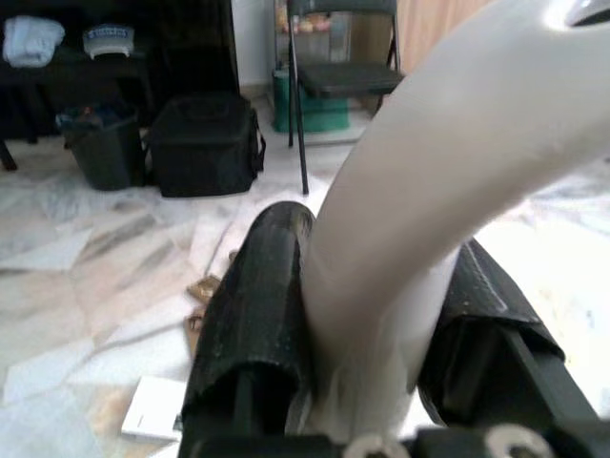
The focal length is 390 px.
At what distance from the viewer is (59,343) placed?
943 mm

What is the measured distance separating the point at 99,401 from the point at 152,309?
248mm

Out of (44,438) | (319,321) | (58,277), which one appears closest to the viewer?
(319,321)

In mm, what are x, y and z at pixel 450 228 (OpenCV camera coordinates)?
(25, 0, 67)

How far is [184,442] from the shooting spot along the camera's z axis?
7.8 centimetres

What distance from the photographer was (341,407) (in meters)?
0.07

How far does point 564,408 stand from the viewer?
0.07 metres

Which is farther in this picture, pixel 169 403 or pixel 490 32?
pixel 169 403

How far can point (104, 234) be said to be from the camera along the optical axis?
4.143 ft

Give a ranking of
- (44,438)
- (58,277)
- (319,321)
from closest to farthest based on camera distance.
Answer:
(319,321) → (44,438) → (58,277)

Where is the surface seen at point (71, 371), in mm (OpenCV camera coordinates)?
(-540, 334, 890)

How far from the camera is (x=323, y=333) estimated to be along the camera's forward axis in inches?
2.59

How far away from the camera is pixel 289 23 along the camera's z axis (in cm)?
136.6

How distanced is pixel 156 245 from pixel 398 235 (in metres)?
1.25

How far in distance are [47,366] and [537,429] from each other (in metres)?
1.09

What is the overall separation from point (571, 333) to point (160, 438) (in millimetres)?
999

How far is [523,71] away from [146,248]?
127.3 cm

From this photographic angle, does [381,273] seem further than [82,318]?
No

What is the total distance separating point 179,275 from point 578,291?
1.14 metres

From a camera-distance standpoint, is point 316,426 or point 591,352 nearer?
point 316,426

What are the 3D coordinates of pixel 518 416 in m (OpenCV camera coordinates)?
(0.040, 0.035, 0.072)

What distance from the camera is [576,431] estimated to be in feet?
0.20

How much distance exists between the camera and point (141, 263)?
1.16 metres
